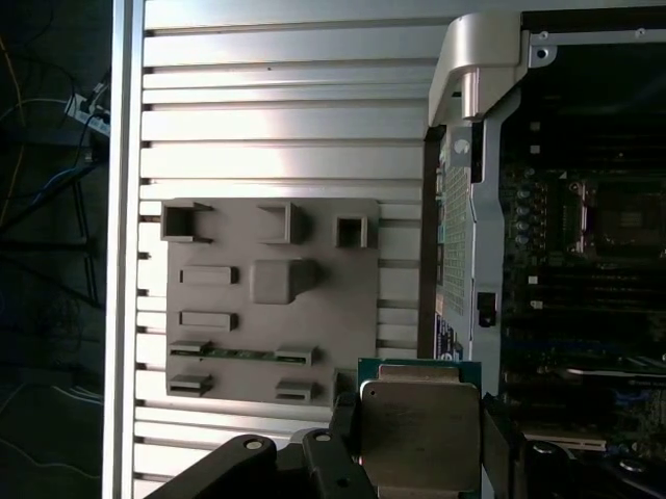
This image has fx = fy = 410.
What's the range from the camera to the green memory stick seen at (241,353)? 41.1 cm.
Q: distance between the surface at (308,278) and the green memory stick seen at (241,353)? 11.3 cm.
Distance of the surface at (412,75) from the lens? 40.1 cm.
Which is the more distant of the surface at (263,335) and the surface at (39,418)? The surface at (39,418).
